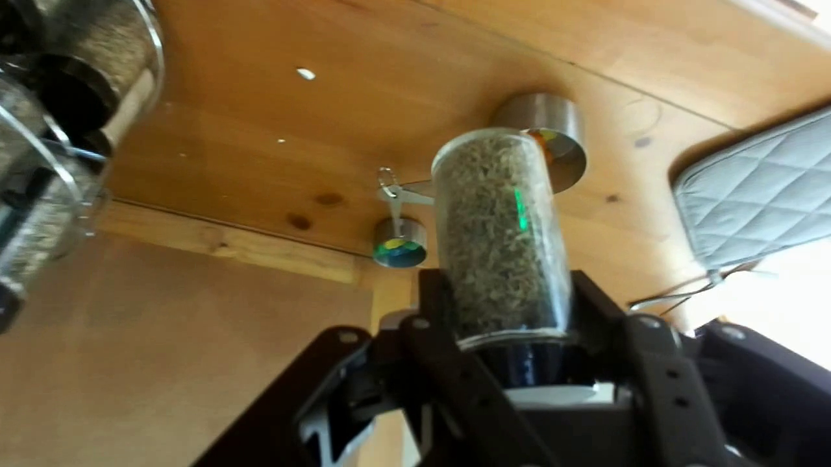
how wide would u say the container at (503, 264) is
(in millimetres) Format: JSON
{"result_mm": 40}

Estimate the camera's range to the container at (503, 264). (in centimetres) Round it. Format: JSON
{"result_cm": 14}

